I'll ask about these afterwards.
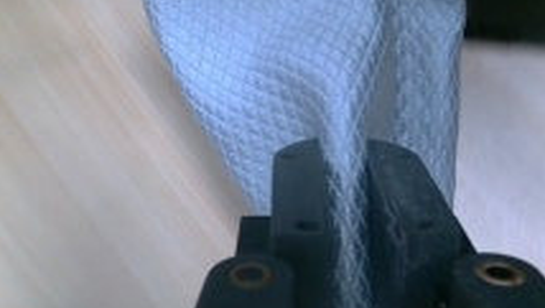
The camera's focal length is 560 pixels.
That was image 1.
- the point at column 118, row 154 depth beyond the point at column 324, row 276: 95 millimetres
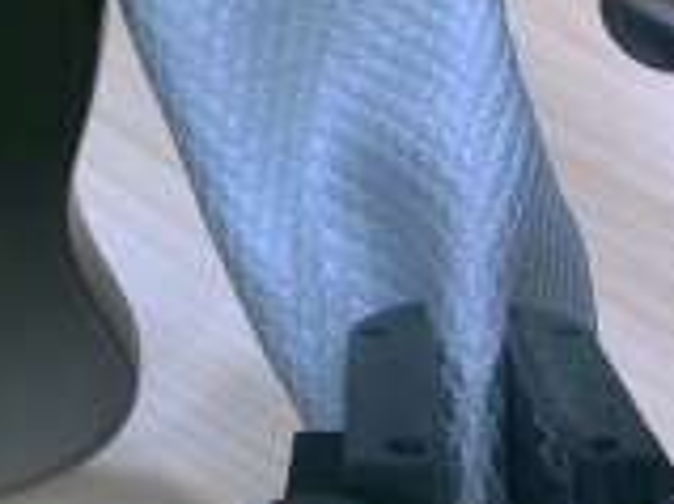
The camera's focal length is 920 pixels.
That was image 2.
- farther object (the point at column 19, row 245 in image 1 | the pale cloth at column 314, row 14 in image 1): the point at column 19, row 245 in image 1
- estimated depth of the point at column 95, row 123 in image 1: 174 millimetres
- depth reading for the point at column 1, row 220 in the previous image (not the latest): 171 millimetres
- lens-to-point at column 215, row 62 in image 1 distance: 103 millimetres
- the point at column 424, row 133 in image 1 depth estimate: 106 millimetres
